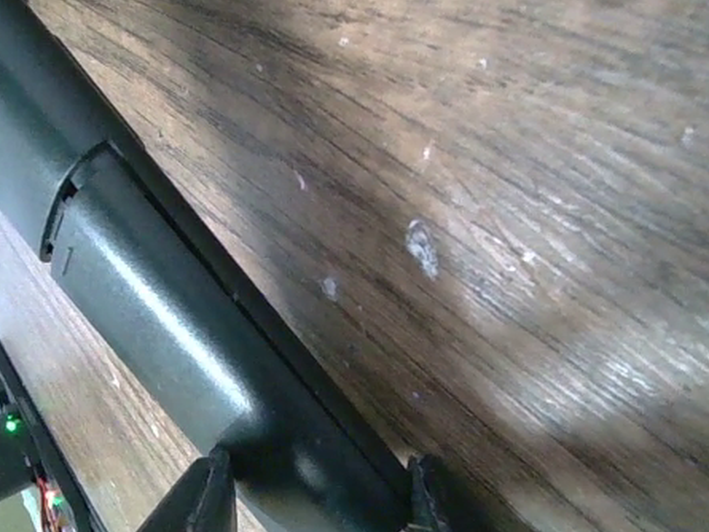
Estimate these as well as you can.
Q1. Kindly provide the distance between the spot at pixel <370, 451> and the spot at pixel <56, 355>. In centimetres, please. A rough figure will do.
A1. 28

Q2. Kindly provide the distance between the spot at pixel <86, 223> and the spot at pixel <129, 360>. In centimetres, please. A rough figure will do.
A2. 3

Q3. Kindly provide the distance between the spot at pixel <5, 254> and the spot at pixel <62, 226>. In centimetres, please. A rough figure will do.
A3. 30

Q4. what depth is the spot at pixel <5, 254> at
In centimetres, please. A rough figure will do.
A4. 35

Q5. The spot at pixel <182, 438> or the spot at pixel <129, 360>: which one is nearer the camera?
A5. spot at pixel <129, 360>

